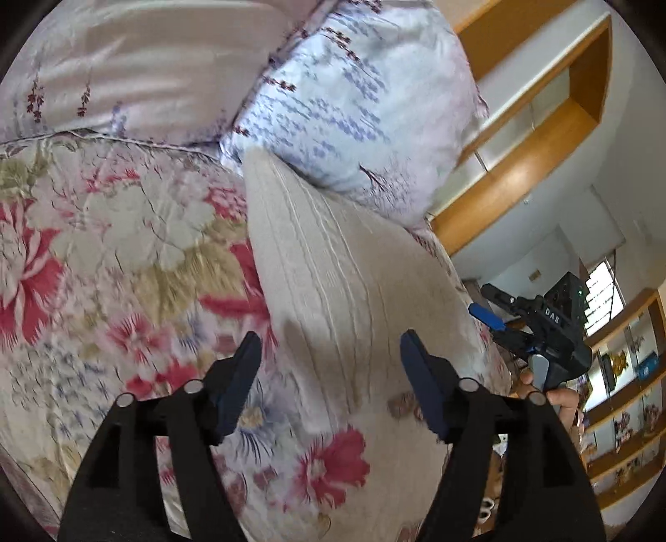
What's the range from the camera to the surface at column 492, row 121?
Estimated at 0.559 m.
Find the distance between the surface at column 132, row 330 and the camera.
It's roughly 0.108 m from the lens.
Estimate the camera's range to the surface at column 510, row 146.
Estimated at 1.239 m.
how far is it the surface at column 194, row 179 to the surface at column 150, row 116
It's about 0.082 m.
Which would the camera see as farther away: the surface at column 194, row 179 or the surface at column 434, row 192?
The surface at column 434, row 192 is the more distant one.
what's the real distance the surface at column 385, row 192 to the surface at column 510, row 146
My estimate is 1.591 m.
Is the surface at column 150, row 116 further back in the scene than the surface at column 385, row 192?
no
